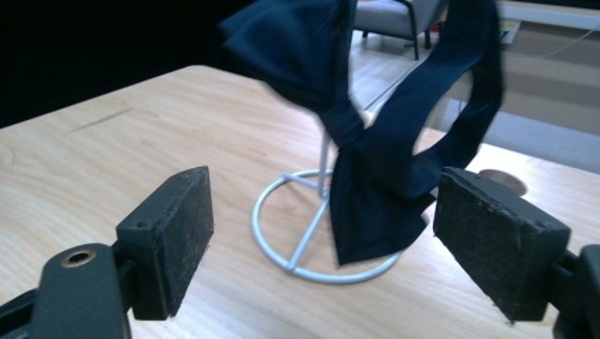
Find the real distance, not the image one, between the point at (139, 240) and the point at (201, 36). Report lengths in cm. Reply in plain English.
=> Roughly 146.8 cm in a straight line.
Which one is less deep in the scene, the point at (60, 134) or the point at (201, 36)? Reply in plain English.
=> The point at (60, 134) is nearer the lens.
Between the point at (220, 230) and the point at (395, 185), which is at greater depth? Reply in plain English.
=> Looks like the point at (220, 230).
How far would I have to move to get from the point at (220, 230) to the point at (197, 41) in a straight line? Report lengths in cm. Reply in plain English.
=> Estimated: 131.6 cm.
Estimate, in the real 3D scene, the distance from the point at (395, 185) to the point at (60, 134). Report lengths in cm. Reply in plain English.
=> My estimate is 41.7 cm.
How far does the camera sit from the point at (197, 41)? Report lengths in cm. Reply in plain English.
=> About 135.9 cm.
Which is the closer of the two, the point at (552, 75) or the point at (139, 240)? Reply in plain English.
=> Pretty sure it's the point at (139, 240).
